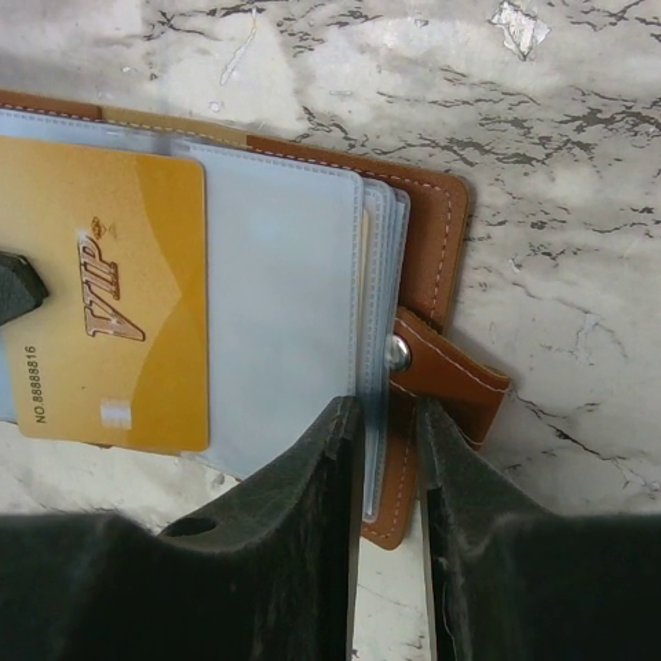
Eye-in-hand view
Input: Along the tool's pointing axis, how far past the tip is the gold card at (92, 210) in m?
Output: Approx. 0.037 meters.
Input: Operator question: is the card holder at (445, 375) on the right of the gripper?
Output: Yes.
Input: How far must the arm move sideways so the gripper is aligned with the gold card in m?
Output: Left: 0.073 meters.
